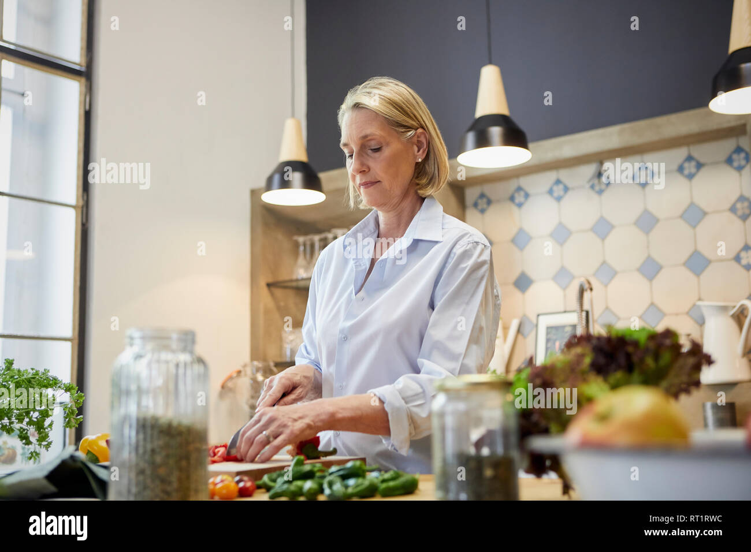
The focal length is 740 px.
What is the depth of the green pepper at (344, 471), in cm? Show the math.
Edge pixels: (327, 473), (366, 466)
Actual span ≈ 5.0 cm
Span in pixels = √((366 − 327)² + (473 − 466)²) = 40 px
Distance from the camera = focal length × actual span / span in pixels = 740 × 5.0 / 40 = 92.5 cm
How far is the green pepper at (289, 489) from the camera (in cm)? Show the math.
Edge pixels: (269, 492), (302, 492)
Actual span ≈ 4.0 cm
Span in pixels = 302 − 269 = 33 px
Distance from the camera = focal length × actual span / span in pixels = 740 × 4.0 / 33 = 89.7 cm
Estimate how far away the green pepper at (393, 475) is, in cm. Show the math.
Edge pixels: (378, 479), (404, 473)
Actual span ≈ 3.4 cm
Span in pixels = √((404 − 378)² + (479 − 473)²) = 27 px
Distance from the camera = focal length × actual span / span in pixels = 740 × 3.4 / 27 = 93.2 cm
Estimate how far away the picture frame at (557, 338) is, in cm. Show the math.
Edge pixels: (536, 326), (590, 326)
Actual span ≈ 22.8 cm
Span in pixels = 590 − 536 = 54 px
Distance from the camera = focal length × actual span / span in pixels = 740 × 22.8 / 54 = 312.4 cm
